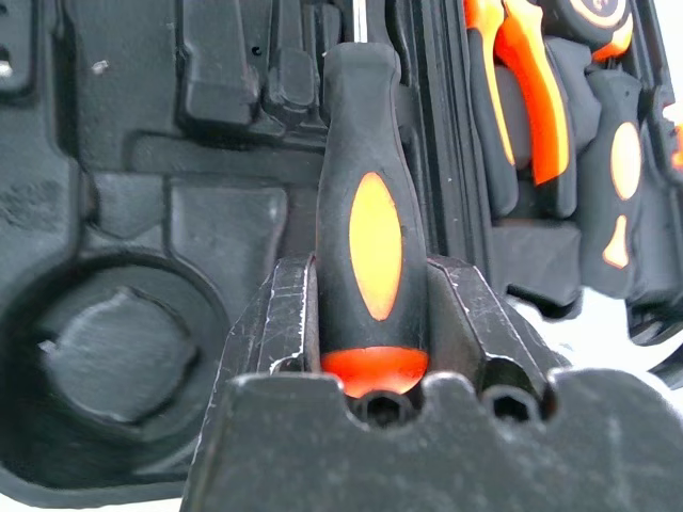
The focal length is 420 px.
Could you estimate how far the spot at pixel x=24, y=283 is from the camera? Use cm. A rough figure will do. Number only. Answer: 10
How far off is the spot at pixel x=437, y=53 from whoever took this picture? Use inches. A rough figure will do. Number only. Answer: 6
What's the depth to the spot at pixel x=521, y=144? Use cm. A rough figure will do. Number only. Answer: 18
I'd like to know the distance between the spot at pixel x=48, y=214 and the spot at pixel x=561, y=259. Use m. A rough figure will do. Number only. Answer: 0.18
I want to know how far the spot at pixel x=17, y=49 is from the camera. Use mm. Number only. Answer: 108
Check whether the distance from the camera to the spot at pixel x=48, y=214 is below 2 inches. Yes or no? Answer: no
